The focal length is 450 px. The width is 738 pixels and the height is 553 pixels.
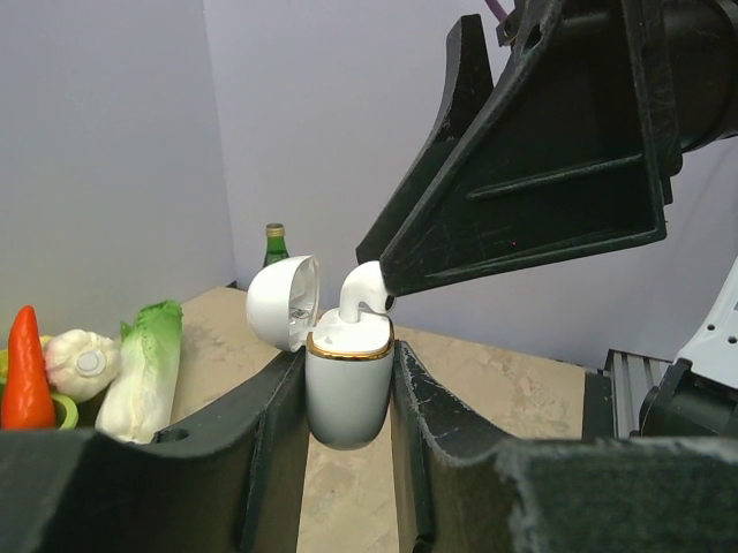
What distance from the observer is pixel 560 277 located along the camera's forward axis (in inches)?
26.91

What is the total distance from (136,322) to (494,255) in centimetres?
61.3

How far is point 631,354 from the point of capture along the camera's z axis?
68.1 cm

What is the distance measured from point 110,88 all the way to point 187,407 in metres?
0.472

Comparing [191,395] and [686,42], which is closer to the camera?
[686,42]

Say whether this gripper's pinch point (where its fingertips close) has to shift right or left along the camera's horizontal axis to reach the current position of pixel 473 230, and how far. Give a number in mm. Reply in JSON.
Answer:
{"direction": "right", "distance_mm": 37}

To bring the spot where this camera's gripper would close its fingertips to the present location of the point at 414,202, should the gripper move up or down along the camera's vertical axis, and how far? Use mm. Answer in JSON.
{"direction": "up", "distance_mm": 58}

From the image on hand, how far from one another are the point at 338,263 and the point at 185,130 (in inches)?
14.03

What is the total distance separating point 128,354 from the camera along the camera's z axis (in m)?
0.543

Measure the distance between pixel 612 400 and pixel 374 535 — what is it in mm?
380

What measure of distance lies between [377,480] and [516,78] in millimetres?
431

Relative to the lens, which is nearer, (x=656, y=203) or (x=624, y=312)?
(x=656, y=203)

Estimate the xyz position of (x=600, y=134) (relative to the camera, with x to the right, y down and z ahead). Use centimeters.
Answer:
(6.5, -4.2, 12.9)

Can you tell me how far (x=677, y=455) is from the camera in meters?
0.033

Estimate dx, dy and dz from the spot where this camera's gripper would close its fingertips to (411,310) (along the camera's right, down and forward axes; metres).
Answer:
(0.071, 0.030, 0.666)

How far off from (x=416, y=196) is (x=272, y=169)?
69.8 centimetres

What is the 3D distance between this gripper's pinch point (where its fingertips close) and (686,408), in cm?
34.9

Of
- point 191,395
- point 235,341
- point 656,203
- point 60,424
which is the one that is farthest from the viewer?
point 235,341

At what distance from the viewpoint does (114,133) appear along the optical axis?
665mm

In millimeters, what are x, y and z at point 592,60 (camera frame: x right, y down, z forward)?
(60, -62, 124)

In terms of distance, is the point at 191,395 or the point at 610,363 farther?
the point at 610,363

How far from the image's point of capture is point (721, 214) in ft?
1.875

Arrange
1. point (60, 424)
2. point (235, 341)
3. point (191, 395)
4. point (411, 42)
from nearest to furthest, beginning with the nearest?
point (60, 424) → point (191, 395) → point (411, 42) → point (235, 341)

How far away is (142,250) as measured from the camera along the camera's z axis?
2.435 ft

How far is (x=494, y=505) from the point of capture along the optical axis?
0.034 meters

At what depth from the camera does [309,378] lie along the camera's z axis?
0.365 ft

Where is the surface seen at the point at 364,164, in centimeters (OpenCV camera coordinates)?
(-1.9, -19.5, 75.3)
